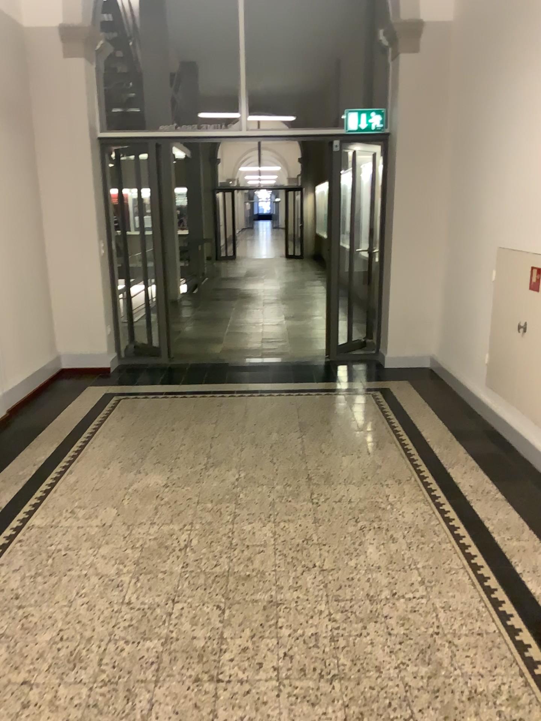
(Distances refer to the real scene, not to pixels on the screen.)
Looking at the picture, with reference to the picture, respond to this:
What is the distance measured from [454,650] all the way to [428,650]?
9cm

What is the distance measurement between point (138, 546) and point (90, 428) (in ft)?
5.33

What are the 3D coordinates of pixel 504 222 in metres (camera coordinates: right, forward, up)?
(1.57, 3.99, 0.87)

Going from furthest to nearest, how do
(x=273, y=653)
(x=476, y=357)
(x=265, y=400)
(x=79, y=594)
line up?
(x=265, y=400)
(x=476, y=357)
(x=79, y=594)
(x=273, y=653)

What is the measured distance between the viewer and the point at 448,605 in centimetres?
228

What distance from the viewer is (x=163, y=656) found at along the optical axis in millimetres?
2039

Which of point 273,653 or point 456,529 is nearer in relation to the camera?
point 273,653

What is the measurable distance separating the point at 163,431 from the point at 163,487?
0.85 metres

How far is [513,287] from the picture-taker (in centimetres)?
391

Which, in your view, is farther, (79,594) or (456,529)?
(456,529)

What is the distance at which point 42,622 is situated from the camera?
221 cm

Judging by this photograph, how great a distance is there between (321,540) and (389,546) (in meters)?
0.31

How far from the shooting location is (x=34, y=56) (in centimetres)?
487

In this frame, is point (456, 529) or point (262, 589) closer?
point (262, 589)

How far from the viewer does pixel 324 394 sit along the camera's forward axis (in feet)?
15.8

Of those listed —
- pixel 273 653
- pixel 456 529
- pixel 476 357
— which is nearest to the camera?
pixel 273 653

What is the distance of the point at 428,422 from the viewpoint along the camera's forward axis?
13.8ft

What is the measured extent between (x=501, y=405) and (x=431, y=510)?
1.35 m

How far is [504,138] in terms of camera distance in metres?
3.90

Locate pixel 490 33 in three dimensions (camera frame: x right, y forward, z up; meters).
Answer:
(1.52, 4.09, 2.19)

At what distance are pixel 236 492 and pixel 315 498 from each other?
426mm

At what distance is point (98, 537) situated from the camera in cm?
277

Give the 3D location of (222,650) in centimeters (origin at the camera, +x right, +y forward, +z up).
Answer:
(-16, 206, -103)
